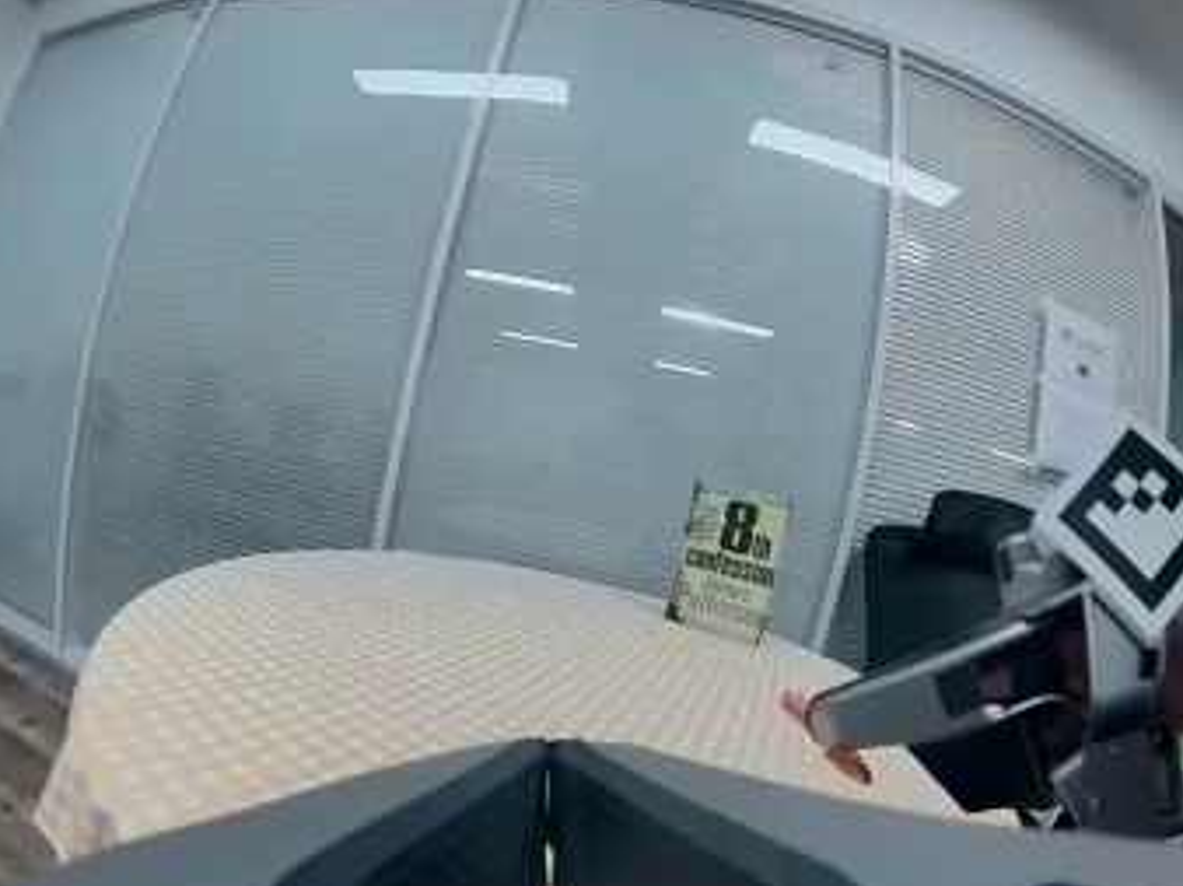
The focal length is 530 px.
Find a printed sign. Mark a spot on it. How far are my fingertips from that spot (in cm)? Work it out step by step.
Where the fingertips would meet: pixel (563, 729), depth ≈ 11.0 cm
Printed sign: pixel (736, 537), depth ≈ 85.1 cm
Forward = object depth - fingertip depth = 85.1 - 11.0 = 74.1 cm
Right of the fingertips ≈ 34.5 cm
Down from the fingertips ≈ 3.2 cm
Total distance = √(forward² + right² + down²) = √(74.1² + 34.5² + 3.2²) = 81.8 cm
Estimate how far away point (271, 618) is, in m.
0.53
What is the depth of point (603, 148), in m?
1.20
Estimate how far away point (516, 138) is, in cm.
121.9
